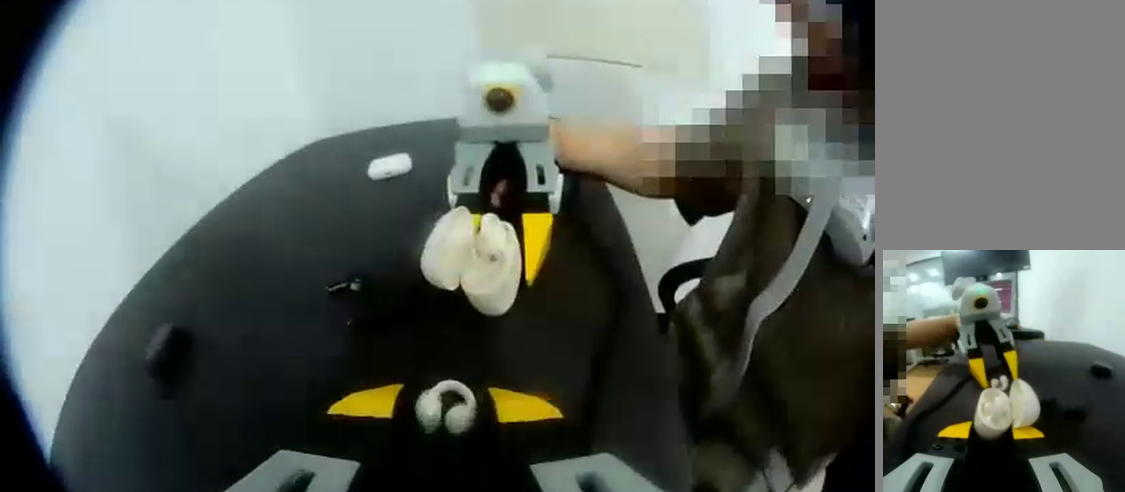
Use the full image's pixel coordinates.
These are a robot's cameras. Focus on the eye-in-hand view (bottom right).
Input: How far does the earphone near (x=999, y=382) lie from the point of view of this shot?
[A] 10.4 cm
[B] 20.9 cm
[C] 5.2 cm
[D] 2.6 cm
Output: [B] 20.9 cm
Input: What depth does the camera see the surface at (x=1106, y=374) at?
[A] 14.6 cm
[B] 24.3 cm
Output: [B] 24.3 cm
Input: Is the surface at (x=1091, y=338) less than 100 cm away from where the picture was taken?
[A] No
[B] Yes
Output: [B] Yes
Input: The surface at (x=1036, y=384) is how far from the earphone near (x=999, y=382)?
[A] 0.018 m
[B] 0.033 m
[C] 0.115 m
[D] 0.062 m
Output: [D] 0.062 m
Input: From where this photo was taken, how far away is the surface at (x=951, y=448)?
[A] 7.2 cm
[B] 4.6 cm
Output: [A] 7.2 cm
